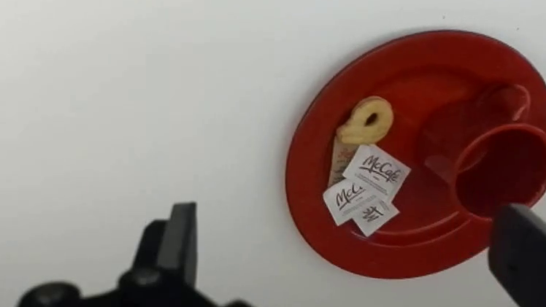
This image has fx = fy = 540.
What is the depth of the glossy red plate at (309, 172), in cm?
51.4
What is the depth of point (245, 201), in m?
0.526
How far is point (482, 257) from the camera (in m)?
0.587
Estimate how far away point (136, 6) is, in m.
0.436
